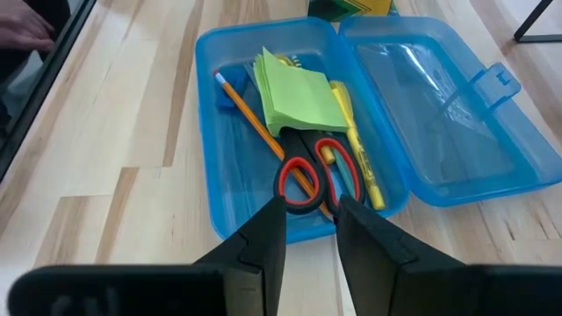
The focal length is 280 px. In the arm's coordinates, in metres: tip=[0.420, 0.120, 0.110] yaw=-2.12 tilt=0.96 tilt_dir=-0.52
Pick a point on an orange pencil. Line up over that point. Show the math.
Orange pencil: pixel (255, 124)
Going straight down, the gripper lands at: (302, 275)
Error right in the image: about -0.038 m
Error up in the image: about 0.128 m
Image right, in the arm's axes = (cos(yaw), sin(yaw)) = (cos(-2.12), sin(-2.12)) = (-0.522, -0.853)
Image up, in the arm's axes = (-sin(yaw), cos(yaw)) = (0.853, -0.522)
Move = error right * image right + error up * image up = -0.038 * (-0.522, -0.853) + 0.128 * (0.853, -0.522) = (0.129, -0.034) m
Target = tip + move = (0.420, 0.120) + (0.129, -0.034) = (0.549, 0.086) m
Distance to move = sqrt(0.129^2 + (-0.034)^2) = 0.133 m
Already lined up (within 0.02 m)? 0.133 >= 0.02, so no
